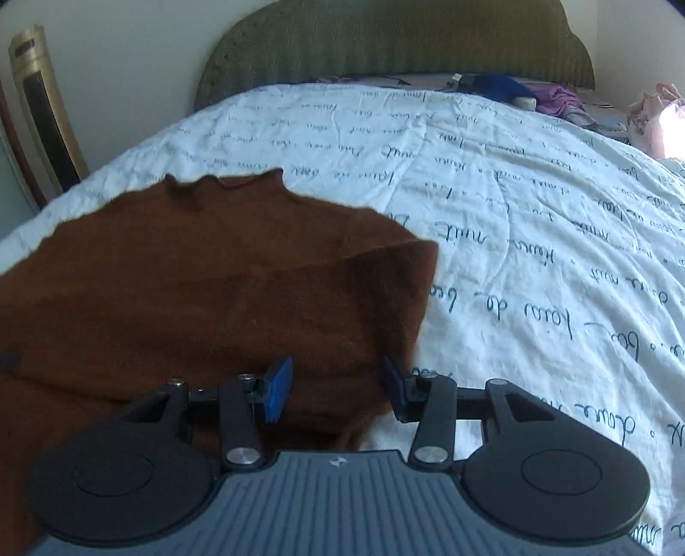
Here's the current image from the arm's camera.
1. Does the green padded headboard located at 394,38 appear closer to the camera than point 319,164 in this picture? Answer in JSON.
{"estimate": false}
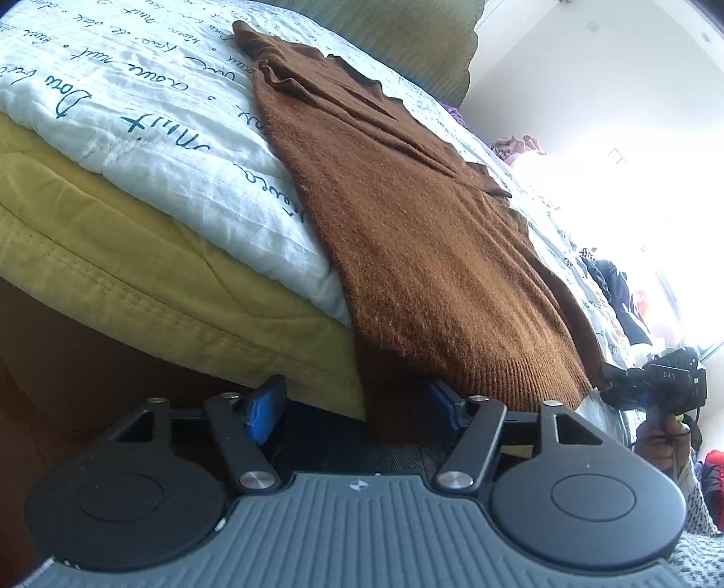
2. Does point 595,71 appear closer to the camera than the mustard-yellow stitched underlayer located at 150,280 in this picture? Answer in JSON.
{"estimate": false}
